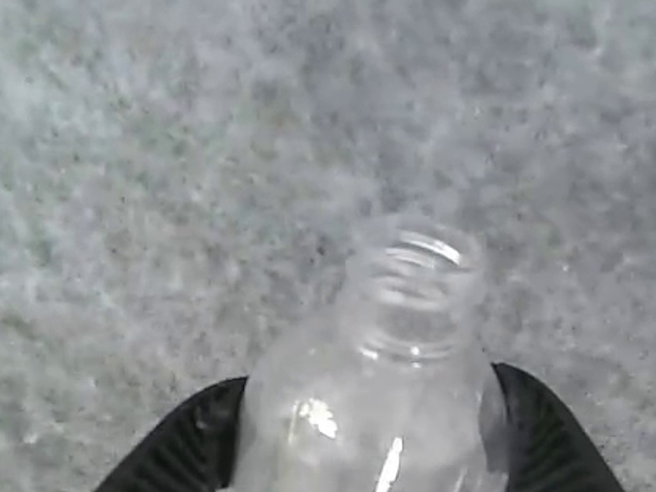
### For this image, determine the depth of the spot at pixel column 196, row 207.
14.2 centimeters

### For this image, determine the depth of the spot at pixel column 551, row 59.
12.7 centimeters

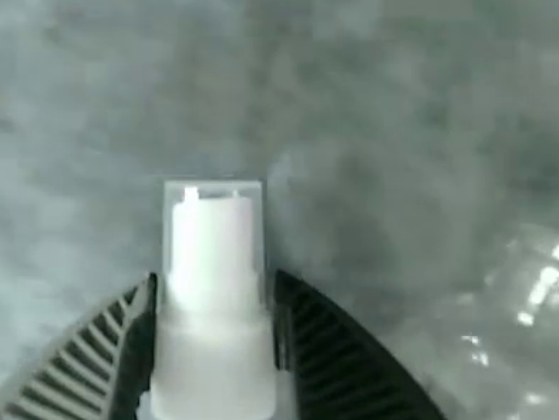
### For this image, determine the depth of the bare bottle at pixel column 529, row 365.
13.7 centimeters

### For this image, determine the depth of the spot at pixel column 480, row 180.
12.6 centimeters

